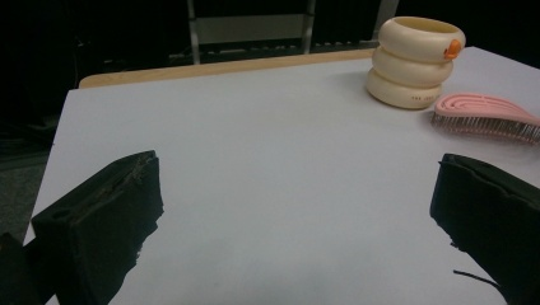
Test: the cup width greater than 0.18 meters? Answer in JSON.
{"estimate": false}
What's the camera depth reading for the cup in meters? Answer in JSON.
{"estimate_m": 0.321}
